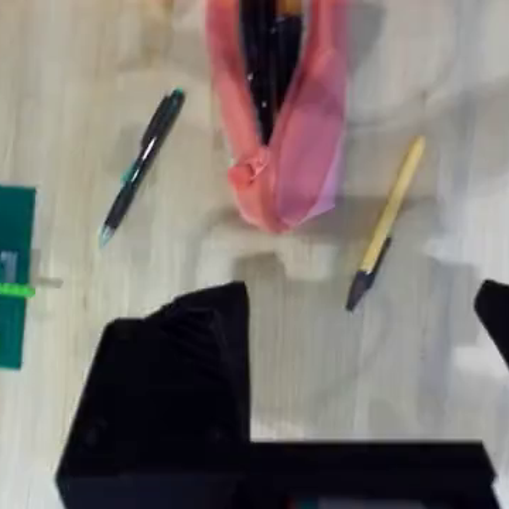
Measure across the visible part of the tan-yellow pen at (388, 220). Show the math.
Physical span ≈ 14.5 cm
Edges: (351, 310), (423, 138)
Span in the image = √((423 - 351)² + (310 - 138)²) = 186 px
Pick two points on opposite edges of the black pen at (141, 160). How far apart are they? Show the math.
Physical span ≈ 14.7 cm
Edges: (100, 244), (178, 89)
Span in the image = √((178 - 100)² + (244 - 89)²) = 174 px
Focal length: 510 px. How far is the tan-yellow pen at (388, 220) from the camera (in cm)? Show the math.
Distance from the camera = focal length · physical span / span in the image = 510 · 14.5 / 186 = 39.8 cm
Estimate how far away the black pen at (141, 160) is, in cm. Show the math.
Distance from the camera = focal length · physical span / span in the image = 510 · 14.7 / 174 = 43.1 cm
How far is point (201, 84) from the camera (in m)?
0.433
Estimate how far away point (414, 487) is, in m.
0.104
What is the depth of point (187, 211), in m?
0.435
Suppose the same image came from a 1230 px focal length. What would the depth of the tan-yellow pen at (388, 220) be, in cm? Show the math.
Distance from the camera = focal length · physical span / span in the image = 1230 · 14.5 / 186 = 95.9 cm
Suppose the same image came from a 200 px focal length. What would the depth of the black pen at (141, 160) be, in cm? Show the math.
Distance from the camera = focal length · physical span / span in the image = 200 · 14.7 / 174 = 16.9 cm
